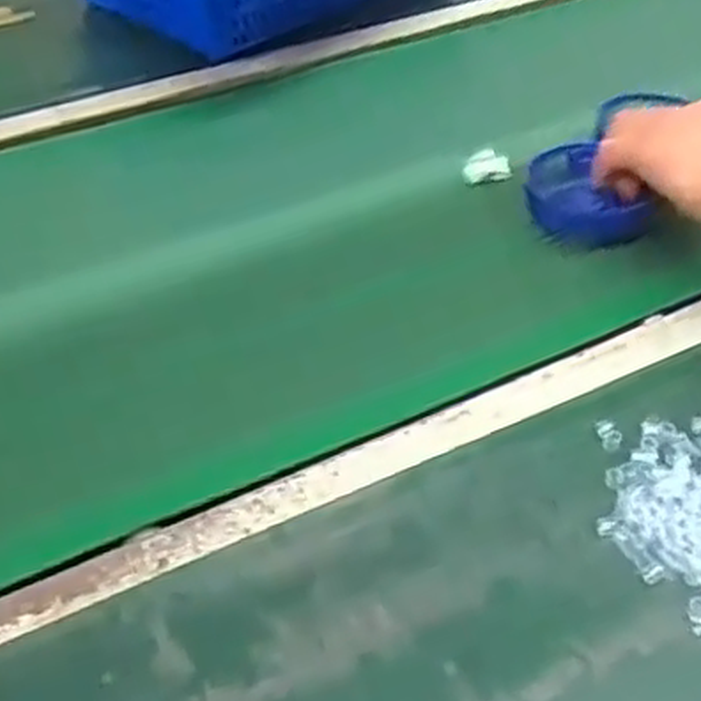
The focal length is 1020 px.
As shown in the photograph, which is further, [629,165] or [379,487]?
[629,165]

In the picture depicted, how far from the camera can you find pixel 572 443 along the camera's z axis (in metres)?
0.523

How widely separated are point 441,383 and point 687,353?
323mm

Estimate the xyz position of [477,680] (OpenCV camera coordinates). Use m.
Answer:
(0.054, 0.141, 0.438)

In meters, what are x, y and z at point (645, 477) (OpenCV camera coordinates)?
(0.148, 0.064, 0.505)

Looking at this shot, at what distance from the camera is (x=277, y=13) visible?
84.1cm

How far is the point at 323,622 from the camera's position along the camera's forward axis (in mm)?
458

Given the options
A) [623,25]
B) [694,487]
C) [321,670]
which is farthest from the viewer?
[623,25]

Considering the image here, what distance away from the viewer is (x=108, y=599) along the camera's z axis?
1.534ft

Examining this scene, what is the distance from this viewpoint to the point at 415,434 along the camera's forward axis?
1.786ft

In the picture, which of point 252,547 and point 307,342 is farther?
point 307,342

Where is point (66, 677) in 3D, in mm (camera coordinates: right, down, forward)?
(-120, 139, 444)

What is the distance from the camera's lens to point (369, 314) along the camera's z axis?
86.2cm

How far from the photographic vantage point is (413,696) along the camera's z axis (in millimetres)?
433

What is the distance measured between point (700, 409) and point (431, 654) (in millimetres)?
206

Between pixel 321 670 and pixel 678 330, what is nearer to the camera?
pixel 321 670

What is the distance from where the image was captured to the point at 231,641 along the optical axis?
451 millimetres

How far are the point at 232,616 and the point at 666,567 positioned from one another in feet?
0.656

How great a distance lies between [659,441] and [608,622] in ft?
0.363

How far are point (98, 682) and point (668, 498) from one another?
0.276 metres

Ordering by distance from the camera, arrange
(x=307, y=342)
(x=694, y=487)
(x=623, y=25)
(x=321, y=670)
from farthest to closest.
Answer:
(x=623, y=25), (x=307, y=342), (x=694, y=487), (x=321, y=670)

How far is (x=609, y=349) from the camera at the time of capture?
59.1 centimetres

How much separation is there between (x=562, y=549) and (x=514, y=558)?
0.078 feet
